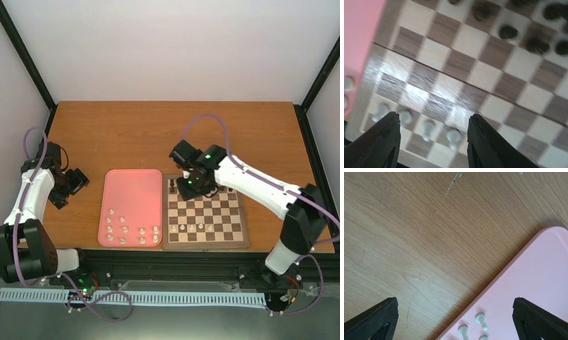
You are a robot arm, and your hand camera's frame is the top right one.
If the hand keeps moving straight where it points, how far until the fingertips are level with the board at 486,75? In mm, please.
96 millimetres
sideways offset the board at 486,75 vs gripper
In mm, please.
56 millimetres right
